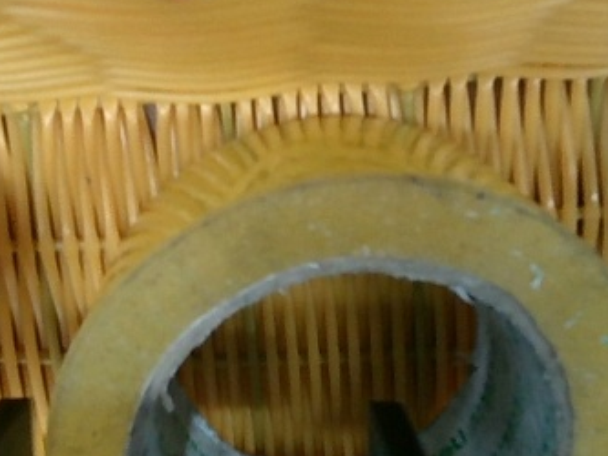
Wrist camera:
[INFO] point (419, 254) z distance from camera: 12cm
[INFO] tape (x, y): (356, 352)
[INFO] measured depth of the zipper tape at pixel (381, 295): not in the image
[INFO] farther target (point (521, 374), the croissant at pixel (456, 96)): no croissant visible
